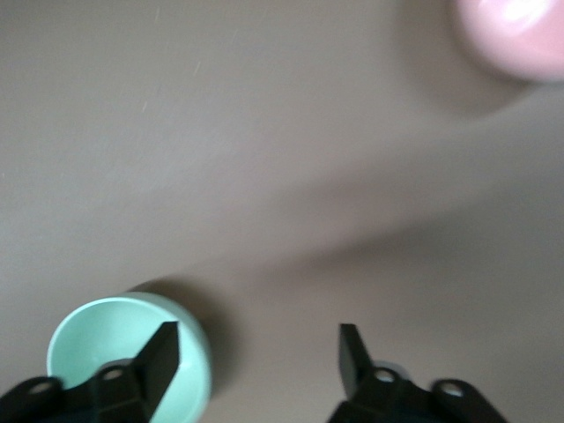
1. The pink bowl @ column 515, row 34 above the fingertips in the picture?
yes
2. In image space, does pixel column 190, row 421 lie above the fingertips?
no
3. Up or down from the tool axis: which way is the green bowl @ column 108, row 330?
down
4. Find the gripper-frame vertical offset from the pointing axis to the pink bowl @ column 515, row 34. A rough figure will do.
0.18 m up
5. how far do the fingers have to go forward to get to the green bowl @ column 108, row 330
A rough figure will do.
about 0.15 m
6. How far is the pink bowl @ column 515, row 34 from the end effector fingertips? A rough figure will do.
about 0.28 m
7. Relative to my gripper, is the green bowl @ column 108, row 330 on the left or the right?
left
